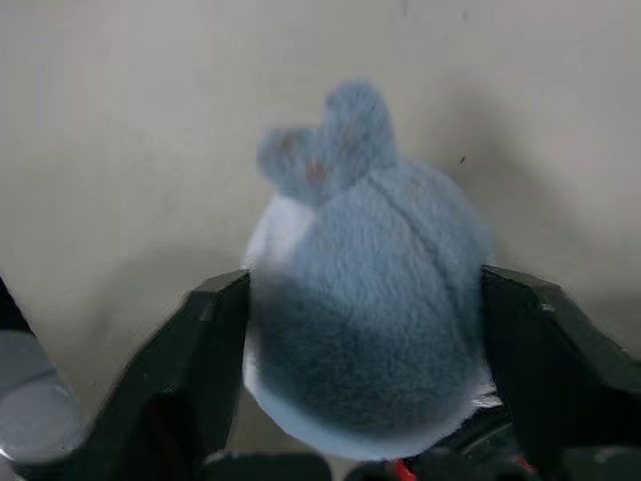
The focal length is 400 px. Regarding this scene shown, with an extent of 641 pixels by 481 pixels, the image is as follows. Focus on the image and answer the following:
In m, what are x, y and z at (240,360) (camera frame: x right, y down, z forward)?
(-0.016, 0.026, 0.084)

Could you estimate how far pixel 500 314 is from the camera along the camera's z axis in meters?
0.08

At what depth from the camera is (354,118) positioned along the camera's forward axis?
91 millimetres

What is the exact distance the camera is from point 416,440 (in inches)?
3.36

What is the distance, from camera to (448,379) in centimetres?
8.5

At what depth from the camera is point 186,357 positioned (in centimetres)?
6.4

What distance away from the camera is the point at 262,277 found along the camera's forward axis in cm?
9.4

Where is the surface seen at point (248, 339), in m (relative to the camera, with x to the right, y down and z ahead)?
(-0.016, 0.024, 0.095)

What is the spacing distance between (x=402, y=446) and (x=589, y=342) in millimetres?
43

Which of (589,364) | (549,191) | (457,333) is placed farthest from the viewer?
(549,191)

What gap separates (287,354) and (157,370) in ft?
0.10

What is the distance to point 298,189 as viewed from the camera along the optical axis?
9.2 cm

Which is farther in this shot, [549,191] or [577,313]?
[549,191]

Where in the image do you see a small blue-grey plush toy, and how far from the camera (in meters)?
(366, 302), 0.083 meters

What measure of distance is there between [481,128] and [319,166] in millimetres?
87

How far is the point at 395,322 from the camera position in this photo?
8.3 centimetres

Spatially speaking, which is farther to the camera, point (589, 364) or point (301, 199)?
point (301, 199)
